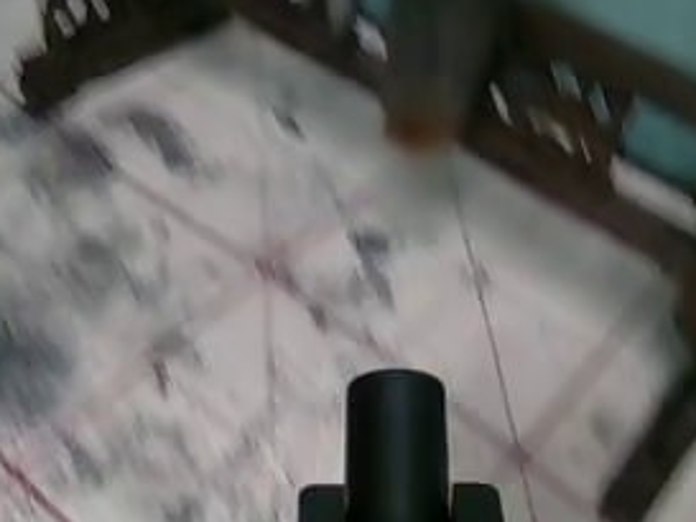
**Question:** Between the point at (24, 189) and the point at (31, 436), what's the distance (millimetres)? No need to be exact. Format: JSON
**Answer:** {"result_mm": 101}

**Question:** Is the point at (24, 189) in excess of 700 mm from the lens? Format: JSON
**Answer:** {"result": false}

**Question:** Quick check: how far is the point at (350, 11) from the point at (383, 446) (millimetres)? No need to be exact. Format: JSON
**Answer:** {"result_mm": 178}

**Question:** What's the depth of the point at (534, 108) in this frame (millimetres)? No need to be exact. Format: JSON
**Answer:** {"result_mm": 285}

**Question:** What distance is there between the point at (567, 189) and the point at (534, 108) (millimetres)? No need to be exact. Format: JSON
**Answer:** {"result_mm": 25}

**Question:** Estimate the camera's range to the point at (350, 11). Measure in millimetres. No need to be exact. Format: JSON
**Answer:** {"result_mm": 302}

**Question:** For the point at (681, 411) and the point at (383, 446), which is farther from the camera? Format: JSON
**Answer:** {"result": "point at (681, 411)"}

